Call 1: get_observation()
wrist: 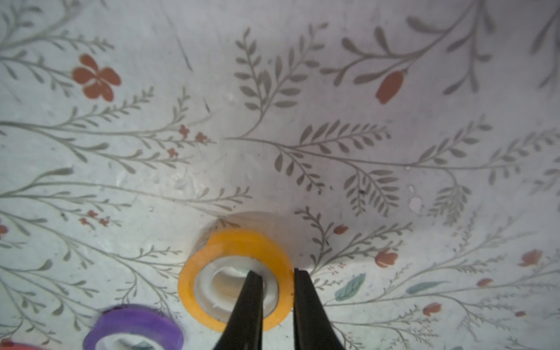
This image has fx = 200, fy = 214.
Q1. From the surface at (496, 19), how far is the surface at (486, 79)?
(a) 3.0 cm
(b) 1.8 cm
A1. (b) 1.8 cm

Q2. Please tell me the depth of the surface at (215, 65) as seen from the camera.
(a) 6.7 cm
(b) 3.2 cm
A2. (a) 6.7 cm

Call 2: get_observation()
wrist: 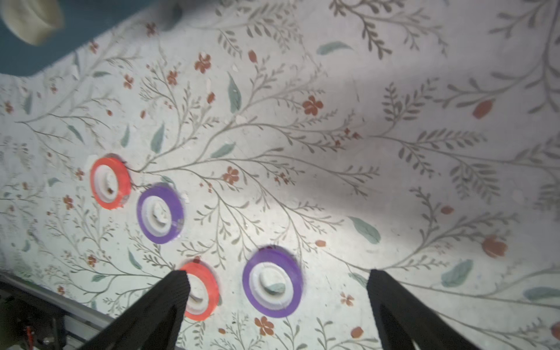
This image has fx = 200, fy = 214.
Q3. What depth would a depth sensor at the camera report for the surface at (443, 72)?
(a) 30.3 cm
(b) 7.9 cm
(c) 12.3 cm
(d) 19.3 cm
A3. (c) 12.3 cm

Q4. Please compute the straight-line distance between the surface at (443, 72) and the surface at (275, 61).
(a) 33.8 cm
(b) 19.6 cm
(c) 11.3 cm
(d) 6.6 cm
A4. (c) 11.3 cm

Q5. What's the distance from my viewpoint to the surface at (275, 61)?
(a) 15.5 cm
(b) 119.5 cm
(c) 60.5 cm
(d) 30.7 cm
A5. (a) 15.5 cm

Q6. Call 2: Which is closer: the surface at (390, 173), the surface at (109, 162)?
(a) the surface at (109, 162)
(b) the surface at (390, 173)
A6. (b) the surface at (390, 173)

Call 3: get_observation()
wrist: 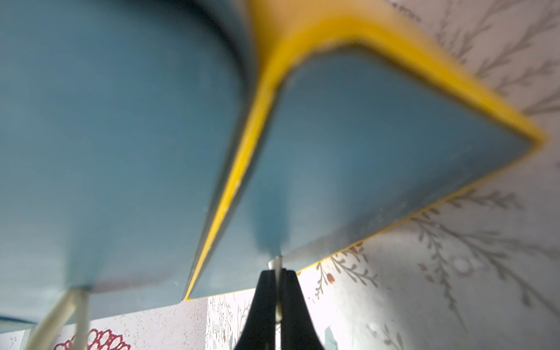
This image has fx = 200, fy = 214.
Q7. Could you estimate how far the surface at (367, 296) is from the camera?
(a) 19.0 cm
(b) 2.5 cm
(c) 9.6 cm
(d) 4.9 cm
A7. (c) 9.6 cm

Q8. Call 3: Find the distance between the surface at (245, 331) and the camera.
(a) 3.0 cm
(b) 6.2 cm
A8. (b) 6.2 cm

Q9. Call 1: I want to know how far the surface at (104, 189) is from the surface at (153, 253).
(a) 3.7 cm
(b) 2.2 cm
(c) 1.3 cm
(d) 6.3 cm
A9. (a) 3.7 cm

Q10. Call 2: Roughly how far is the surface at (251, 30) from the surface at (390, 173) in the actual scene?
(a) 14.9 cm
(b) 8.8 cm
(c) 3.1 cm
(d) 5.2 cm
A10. (a) 14.9 cm

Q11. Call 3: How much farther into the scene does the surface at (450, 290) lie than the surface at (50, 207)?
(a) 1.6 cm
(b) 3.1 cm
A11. (b) 3.1 cm

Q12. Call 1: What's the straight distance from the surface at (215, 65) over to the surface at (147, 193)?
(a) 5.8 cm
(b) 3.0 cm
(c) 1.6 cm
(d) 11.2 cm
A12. (a) 5.8 cm

